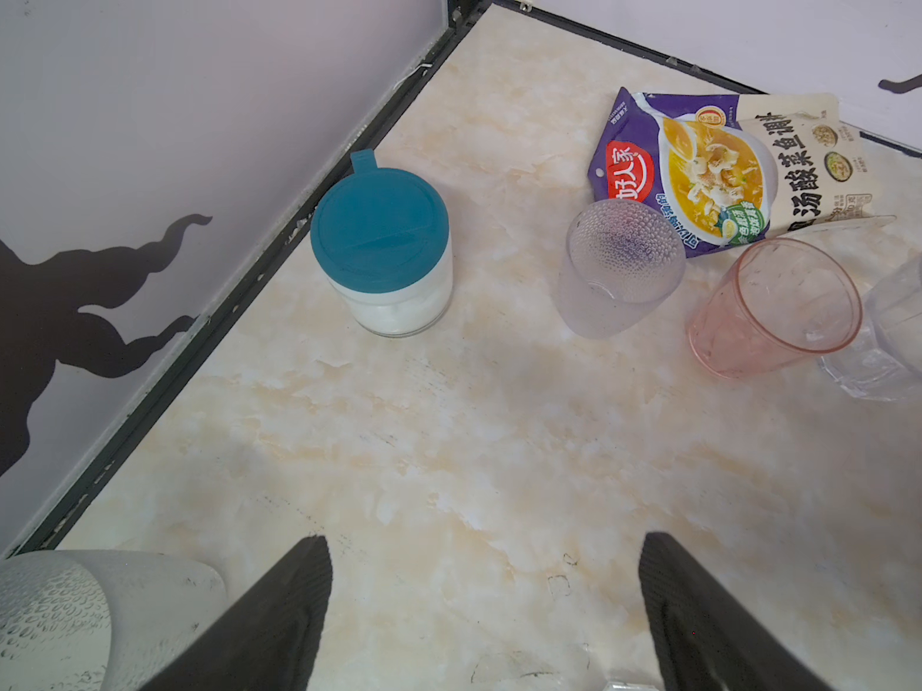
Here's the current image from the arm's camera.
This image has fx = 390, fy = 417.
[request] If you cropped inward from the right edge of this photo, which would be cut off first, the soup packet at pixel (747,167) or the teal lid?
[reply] the soup packet
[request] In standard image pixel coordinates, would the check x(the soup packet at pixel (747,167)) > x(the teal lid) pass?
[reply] yes
